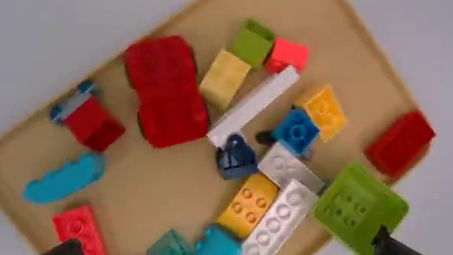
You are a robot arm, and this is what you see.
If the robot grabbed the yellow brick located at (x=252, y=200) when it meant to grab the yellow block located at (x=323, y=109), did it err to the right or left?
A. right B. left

B

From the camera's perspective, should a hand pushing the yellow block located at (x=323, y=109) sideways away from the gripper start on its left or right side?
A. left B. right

A

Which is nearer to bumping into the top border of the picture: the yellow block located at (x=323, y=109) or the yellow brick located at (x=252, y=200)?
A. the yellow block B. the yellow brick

A

